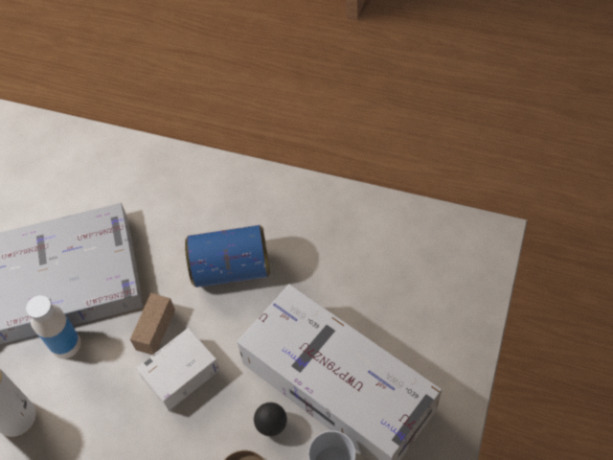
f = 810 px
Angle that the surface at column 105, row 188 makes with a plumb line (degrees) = 90
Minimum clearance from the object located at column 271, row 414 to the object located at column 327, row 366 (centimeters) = 1.9
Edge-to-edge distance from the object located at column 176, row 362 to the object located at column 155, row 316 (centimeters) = 1.5
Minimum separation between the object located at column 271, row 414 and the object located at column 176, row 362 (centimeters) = 8.3
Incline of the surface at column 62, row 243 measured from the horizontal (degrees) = 0
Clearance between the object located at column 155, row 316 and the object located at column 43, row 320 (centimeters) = 7.8
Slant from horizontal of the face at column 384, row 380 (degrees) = 0
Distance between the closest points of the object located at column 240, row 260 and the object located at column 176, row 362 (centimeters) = 6.5
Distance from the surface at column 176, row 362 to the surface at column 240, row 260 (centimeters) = 16.1
